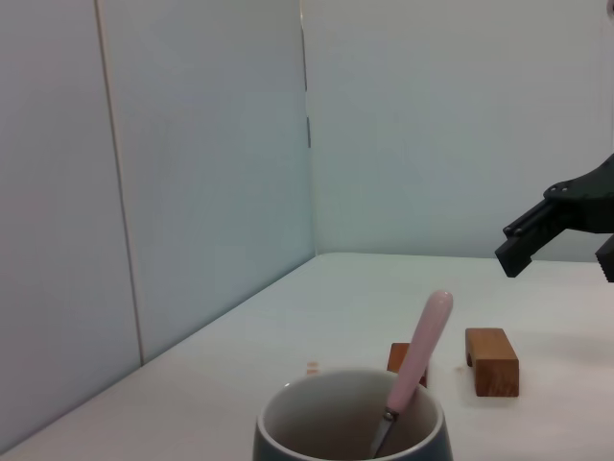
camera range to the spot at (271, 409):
0.252 m
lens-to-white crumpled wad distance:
white crumpled wad not visible
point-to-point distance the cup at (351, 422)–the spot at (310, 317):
0.342 m
